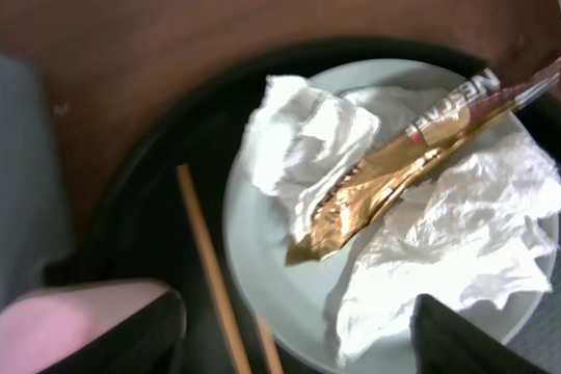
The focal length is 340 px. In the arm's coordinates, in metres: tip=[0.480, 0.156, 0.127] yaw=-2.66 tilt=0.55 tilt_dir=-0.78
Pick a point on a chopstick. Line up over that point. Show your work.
Chopstick: at (208, 264)
Where the gripper would land: (333, 258)
Offset right in the picture ≈ -0.088 m
Offset up in the picture ≈ -0.007 m
Picture right, in the arm's axes = (cos(yaw), sin(yaw)) = (cos(-2.66), sin(-2.66)) = (-0.886, -0.463)
Picture up, in the arm's axes = (-sin(yaw), cos(yaw)) = (0.463, -0.886)
Move = offset right · picture right + offset up · picture up = -0.088 · (-0.886, -0.463) + (-0.007) · (0.463, -0.886) = (0.075, 0.047) m
Goal = tip + move = (0.480, 0.156) + (0.075, 0.047) = (0.555, 0.203) m
Distance to move = √(0.075² + 0.047²) = 0.089 m
Lined up to begin with (within 0.02 m)? 0.089 ≥ 0.02, so no
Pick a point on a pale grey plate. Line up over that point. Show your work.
Pale grey plate: at (284, 305)
Where the gripper would land: (333, 258)
Offset right in the picture ≈ -0.032 m
Offset up in the picture ≈ -0.031 m
Picture right, in the arm's axes = (cos(yaw), sin(yaw)) = (cos(-2.66), sin(-2.66)) = (-0.886, -0.463)
Picture up, in the arm's axes = (-sin(yaw), cos(yaw)) = (0.463, -0.886)
Move = offset right · picture right + offset up · picture up = -0.032 · (-0.886, -0.463) + (-0.031) · (0.463, -0.886) = (0.014, 0.042) m
Goal = tip + move = (0.480, 0.156) + (0.014, 0.042) = (0.494, 0.198) m
Distance to move = √(0.014² + 0.042²) = 0.044 m
Lined up to begin with (within 0.02 m)? 0.044 ≥ 0.02, so no
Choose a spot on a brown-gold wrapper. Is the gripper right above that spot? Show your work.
Brown-gold wrapper: at (403, 156)
Where the gripper would land: (333, 258)
Offset right in the picture ≈ 0.042 m
Offset up in the picture ≈ 0.061 m
Picture right, in the arm's axes = (cos(yaw), sin(yaw)) = (cos(-2.66), sin(-2.66)) = (-0.886, -0.463)
Picture up, in the arm's axes = (-sin(yaw), cos(yaw)) = (0.463, -0.886)
Move = offset right · picture right + offset up · picture up = 0.042 · (-0.886, -0.463) + 0.061 · (0.463, -0.886) = (-0.009, -0.073) m
Goal = tip + move = (0.480, 0.156) + (-0.009, -0.073) = (0.471, 0.083) m
Distance to move = √((-0.009)² + (-0.073)²) = 0.074 m
Lined up (within 0.02 m)? 0.074 ≥ 0.02, so no
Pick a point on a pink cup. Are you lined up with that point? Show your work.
Pink cup: at (29, 332)
Where the gripper would land: (333, 258)
Offset right in the picture ≈ -0.152 m
Offset up in the picture ≈ -0.034 m
Picture right, in the arm's axes = (cos(yaw), sin(yaw)) = (cos(-2.66), sin(-2.66)) = (-0.886, -0.463)
Picture up, in the arm's axes = (-sin(yaw), cos(yaw)) = (0.463, -0.886)
Move = offset right · picture right + offset up · picture up = -0.152 · (-0.886, -0.463) + (-0.034) · (0.463, -0.886) = (0.119, 0.101) m
Goal = tip + move = (0.480, 0.156) + (0.119, 0.101) = (0.599, 0.257) m
Distance to move = √(0.119² + 0.101²) = 0.156 m
Lined up (within 0.02 m)? 0.156 ≥ 0.02, so no
